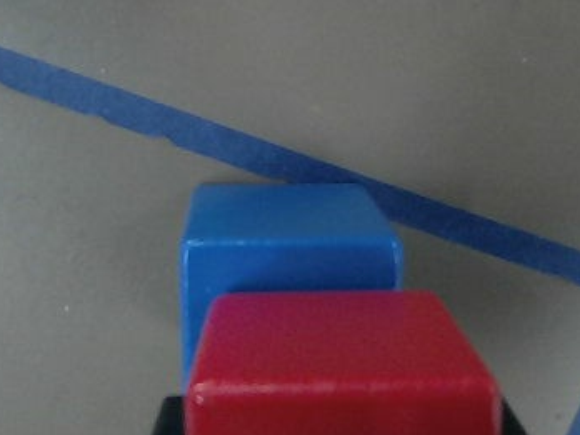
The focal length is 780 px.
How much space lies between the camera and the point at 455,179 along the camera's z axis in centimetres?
22.1

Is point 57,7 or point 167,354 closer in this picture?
point 57,7

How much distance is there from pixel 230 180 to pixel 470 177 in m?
0.07

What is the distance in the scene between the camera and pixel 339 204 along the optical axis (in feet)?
0.65

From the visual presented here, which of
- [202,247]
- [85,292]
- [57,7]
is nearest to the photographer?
[202,247]

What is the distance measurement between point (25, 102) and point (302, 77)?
7.5 cm

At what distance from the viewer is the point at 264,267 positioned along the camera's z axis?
0.17 m

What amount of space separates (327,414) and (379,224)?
2.49 inches

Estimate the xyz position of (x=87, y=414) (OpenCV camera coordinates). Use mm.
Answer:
(-60, 58, 233)

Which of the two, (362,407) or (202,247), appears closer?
(362,407)

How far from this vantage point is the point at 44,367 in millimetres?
227

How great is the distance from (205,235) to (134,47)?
0.06 m

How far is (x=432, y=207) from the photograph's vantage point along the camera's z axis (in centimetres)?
22.2

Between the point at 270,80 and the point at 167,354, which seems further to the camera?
the point at 167,354

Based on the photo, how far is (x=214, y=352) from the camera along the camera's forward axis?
0.460ft

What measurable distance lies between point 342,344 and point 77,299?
0.11 metres

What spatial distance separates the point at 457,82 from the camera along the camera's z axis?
0.21 m

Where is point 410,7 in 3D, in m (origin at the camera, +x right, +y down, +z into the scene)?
(0.033, -0.057, 0.206)

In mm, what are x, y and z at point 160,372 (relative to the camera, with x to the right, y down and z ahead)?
(-38, 45, 231)

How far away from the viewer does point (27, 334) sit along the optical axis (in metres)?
0.22

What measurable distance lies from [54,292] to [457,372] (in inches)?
5.16

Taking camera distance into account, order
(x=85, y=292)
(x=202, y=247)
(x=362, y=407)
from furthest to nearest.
1. (x=85, y=292)
2. (x=202, y=247)
3. (x=362, y=407)

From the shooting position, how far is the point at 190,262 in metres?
0.17
